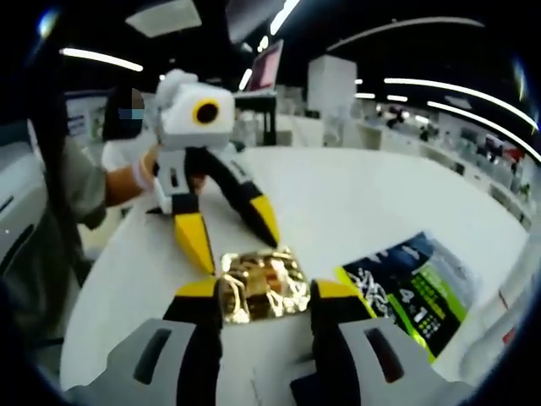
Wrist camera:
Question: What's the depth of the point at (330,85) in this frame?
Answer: 336.3 centimeters

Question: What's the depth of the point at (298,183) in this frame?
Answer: 28.7 centimeters

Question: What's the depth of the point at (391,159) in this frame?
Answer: 49.6 centimeters

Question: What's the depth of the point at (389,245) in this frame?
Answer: 15.3 centimeters

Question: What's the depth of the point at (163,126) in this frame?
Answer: 14.0 centimeters

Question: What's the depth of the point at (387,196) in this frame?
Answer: 25.0 centimeters

